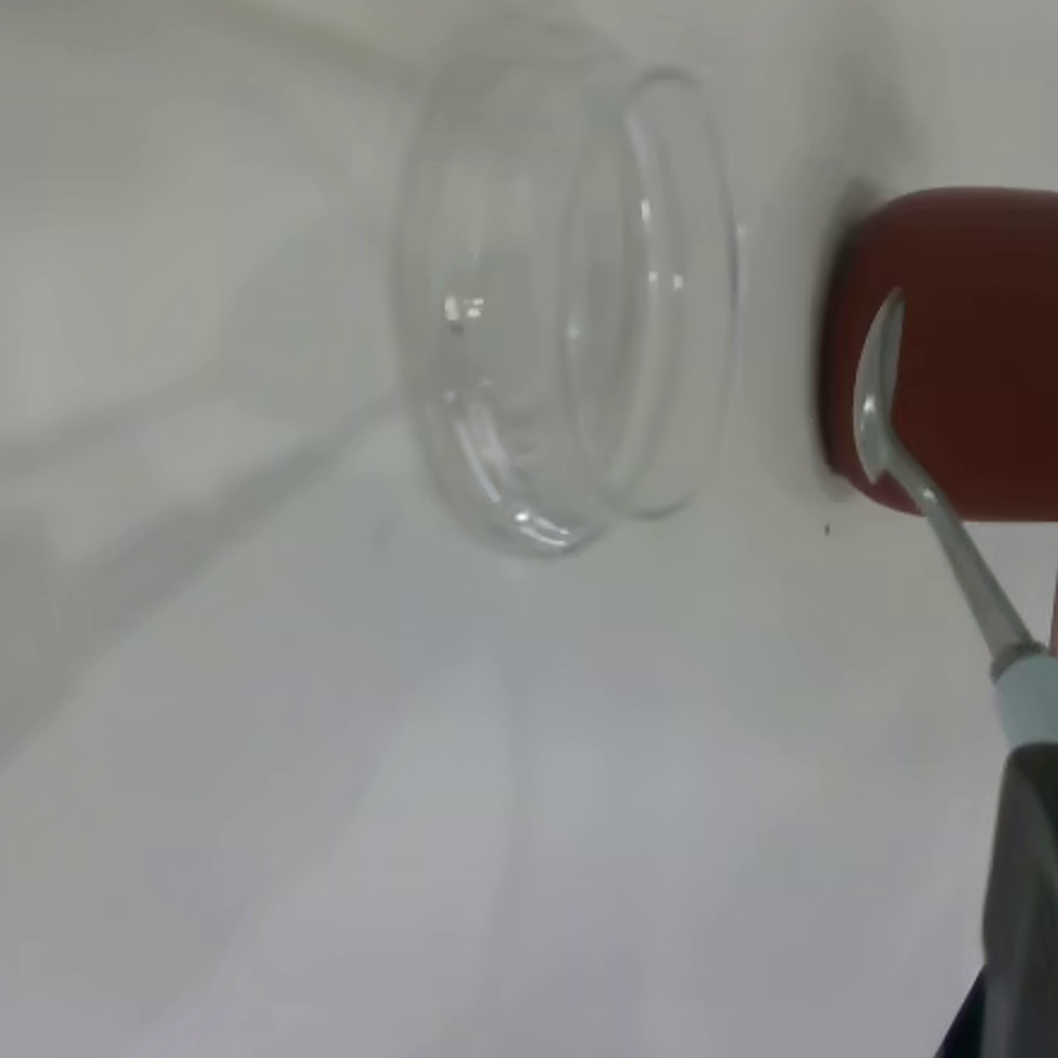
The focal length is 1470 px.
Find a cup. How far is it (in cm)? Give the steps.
Position in the image: (1047, 299)
Edges: (990, 519), (1017, 190)
Span in the image = √((1017 − 990)² + (519 − 190)²) = 330 px
Real span ≈ 8.9 cm
Distance = focal length × real span / span in the image = 1470 × 8.9 / 330 = 39.6 cm
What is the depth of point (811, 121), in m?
0.377
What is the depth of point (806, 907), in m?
0.456
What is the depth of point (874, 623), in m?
0.494
